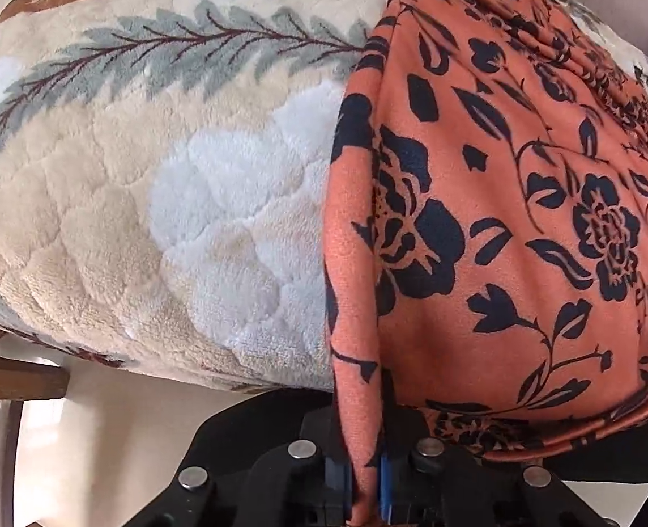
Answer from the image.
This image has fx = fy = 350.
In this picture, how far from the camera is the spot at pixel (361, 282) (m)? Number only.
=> 0.089
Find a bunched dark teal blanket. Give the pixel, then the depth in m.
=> Not in the image.
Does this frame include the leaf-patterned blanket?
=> Yes.
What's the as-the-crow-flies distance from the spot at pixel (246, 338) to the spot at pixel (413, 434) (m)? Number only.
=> 0.064
